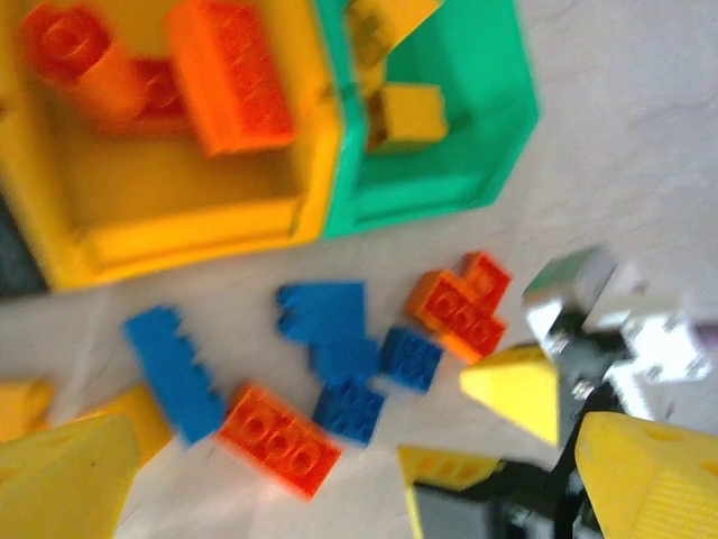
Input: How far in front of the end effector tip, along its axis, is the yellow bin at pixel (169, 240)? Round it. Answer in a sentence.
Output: That'd be 11 centimeters.
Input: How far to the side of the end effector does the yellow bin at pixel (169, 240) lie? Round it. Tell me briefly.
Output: Close to 8 centimeters to the left.
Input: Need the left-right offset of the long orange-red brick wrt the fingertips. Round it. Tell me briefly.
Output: Looks like 4 centimeters to the left.
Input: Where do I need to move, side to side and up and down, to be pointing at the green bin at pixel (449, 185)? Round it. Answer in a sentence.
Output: The move is 6 centimeters to the right and 1 centimeter up.
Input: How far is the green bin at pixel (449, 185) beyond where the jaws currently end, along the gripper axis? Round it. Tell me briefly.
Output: Something like 18 centimeters.
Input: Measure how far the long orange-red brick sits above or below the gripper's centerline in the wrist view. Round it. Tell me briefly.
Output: Roughly 11 centimeters down.
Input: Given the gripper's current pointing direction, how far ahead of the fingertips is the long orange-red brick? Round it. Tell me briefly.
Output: 10 centimeters forward.
